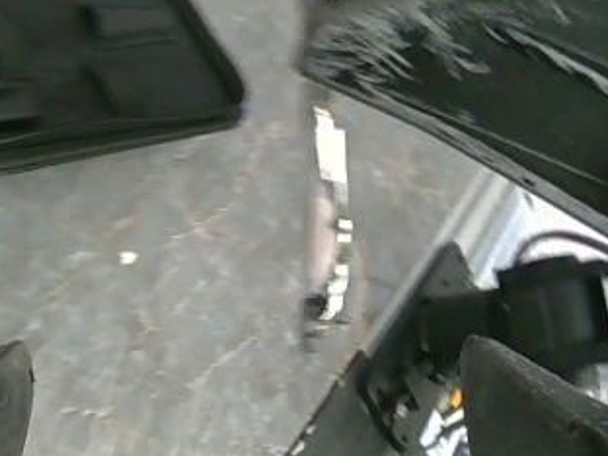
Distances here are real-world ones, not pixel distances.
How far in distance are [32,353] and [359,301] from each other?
0.263 metres

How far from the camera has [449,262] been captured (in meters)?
0.637

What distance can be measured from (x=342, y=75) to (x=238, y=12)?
14.36 inches

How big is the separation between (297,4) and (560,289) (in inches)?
10.58

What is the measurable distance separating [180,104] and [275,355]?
0.160 m

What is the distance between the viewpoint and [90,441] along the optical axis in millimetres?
335

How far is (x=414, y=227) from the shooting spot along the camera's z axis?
62.2 cm

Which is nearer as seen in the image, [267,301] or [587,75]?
[587,75]

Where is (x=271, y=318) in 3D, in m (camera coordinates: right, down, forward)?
(-0.020, 0.055, 0.456)

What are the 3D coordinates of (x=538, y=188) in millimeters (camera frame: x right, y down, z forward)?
(46, -8, 156)

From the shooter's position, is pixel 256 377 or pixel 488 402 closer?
pixel 488 402

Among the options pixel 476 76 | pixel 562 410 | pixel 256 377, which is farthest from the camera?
pixel 256 377

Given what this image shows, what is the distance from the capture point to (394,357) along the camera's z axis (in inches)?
21.04

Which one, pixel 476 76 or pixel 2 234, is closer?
pixel 476 76

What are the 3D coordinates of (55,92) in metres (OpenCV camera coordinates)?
(-0.109, -0.059, 0.329)

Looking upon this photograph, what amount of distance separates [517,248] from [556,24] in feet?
2.149

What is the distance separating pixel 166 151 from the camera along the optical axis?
16.45 inches

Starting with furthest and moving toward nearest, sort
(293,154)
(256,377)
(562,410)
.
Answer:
(293,154) → (256,377) → (562,410)

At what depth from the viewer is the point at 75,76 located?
344mm

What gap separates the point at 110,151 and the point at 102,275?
0.213ft

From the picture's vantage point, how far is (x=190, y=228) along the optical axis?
418 mm

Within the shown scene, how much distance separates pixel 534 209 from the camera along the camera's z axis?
0.840 m

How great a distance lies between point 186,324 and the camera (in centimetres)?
39.9
